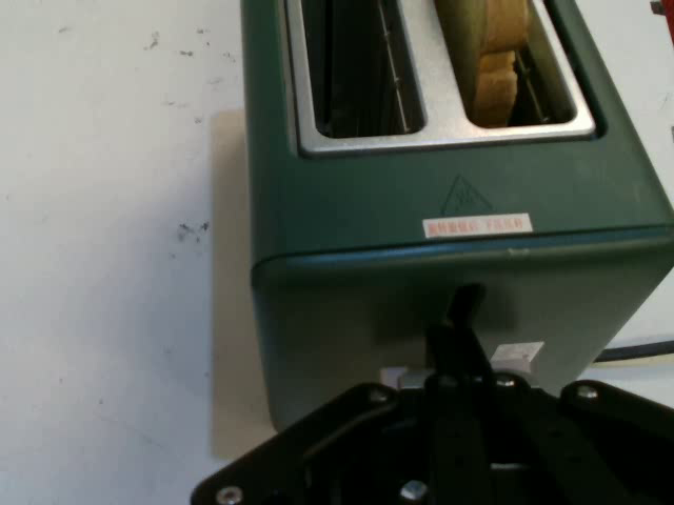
Given the spot at (x=478, y=184) and the spot at (x=91, y=394), return the one closer to the camera. -> Pretty sure it's the spot at (x=478, y=184).
does the camera sit more than 0.4 m from the spot at (x=114, y=409)
Answer yes or no. -> No
Looking at this photo, what's the depth of the spot at (x=635, y=56), in m? -> 0.450 m from the camera.
i need the depth for the spot at (x=466, y=197)
[m] -> Looks like 0.181 m.
Range to the spot at (x=262, y=147), in m? -> It's about 0.191 m away.
Is the spot at (x=46, y=205) less than 0.2 m from the camera? Answer yes or no. -> No
